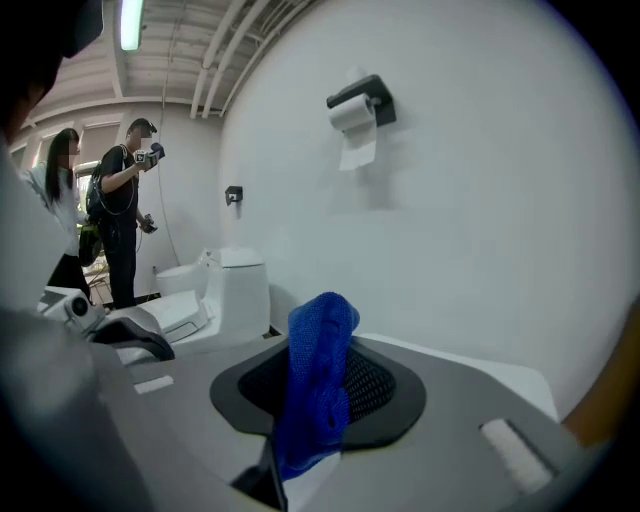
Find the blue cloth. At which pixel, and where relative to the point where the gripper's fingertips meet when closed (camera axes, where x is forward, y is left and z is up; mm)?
(314, 385), offset (-33, -3, -22)

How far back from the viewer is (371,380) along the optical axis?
6.4cm

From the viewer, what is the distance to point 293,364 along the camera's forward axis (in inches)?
2.99

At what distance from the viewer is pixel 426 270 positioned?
32.7 cm

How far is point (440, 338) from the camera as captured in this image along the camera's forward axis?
309 mm

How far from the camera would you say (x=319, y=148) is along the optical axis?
0.50m

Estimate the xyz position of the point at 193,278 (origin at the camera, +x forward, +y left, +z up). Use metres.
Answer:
(1.097, 1.118, -0.178)

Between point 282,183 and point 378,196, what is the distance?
496 millimetres

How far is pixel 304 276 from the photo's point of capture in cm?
66.2

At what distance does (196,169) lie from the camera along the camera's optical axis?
5.091 feet

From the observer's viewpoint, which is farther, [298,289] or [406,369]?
[298,289]

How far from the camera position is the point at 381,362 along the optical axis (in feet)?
0.21

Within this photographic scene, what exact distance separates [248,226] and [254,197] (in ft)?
0.74

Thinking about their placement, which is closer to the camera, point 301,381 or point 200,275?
point 301,381

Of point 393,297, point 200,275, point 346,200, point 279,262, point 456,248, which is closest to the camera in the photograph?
point 456,248

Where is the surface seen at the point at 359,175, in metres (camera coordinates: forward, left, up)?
(0.412, -0.117, 0.249)

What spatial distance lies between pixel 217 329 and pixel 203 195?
6.820 feet

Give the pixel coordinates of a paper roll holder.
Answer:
(369,87)

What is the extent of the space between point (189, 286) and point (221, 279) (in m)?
1.01
